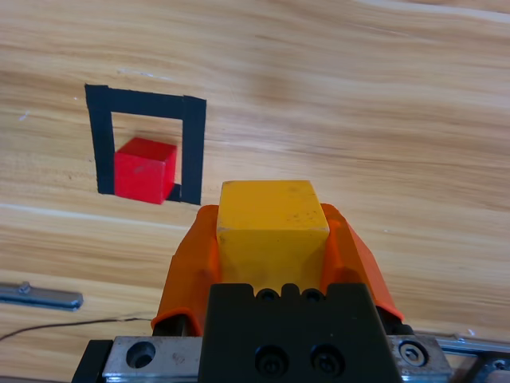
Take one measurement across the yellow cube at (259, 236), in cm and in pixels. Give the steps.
Real size ≈ 4.2 cm
Opposite edges: (217, 236), (327, 236)
Apparent size = 327 − 217 = 110 px
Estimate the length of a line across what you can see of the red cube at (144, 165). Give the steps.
Real size ≈ 5.2 cm
Opposite edges: (138, 199), (149, 140)
Apparent size = √((149 − 138)² + (199 − 140)²) = 60 px
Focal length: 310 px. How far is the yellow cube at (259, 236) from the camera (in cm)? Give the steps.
Distance from the camera = focal length × real size ÷ apparent size = 310 × 4.2 ÷ 110 = 11.8 cm
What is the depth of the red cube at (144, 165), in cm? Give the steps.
Distance from the camera = focal length × real size ÷ apparent size = 310 × 5.2 ÷ 60 = 26.9 cm
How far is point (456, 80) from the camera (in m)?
0.246
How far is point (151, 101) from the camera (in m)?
0.263
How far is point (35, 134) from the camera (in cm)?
28.1
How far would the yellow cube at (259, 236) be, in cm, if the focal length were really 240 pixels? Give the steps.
Distance from the camera = focal length × real size ÷ apparent size = 240 × 4.2 ÷ 110 = 9.2 cm
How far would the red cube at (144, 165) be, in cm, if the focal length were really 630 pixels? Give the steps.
Distance from the camera = focal length × real size ÷ apparent size = 630 × 5.2 ÷ 60 = 54.6 cm
